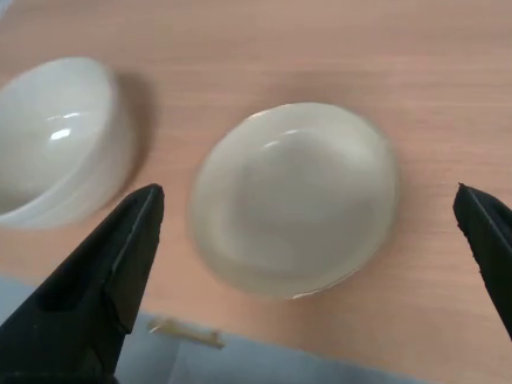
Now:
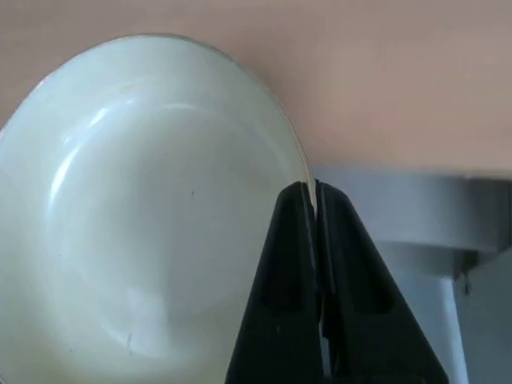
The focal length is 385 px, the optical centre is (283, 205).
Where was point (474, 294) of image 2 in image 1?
out of view
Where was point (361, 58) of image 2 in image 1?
[429, 246]
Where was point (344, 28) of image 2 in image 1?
[410, 209]
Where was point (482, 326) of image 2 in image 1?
out of view
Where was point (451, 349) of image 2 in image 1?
out of view
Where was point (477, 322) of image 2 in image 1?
out of view
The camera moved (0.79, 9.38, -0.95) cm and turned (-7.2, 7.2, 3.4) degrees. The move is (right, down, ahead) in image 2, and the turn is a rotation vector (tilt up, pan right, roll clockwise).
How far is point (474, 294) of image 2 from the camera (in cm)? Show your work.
Match in image 1: out of view, so can't triangulate
Depth by eye ~ 64.0 cm
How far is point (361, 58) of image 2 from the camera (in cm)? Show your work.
Match in image 1: (429, 246)
Lens distortion: small
Without the rotation = (429, 246) rotated by (7.2, -7.2, -3.4) degrees = (376, 190)
Parallax in y = 190 - 58 = 132 px
Pixels from centre = 190 - 205 = -15 px
Depth = (focal length * move down - pixels from centre * move ahead) / parallax = (385 * 9.38 - (-15) * (-0.95)) / 132 = (3611.3 - 14.25) / 132 = 3597.05 / 132 = 27.3 cm
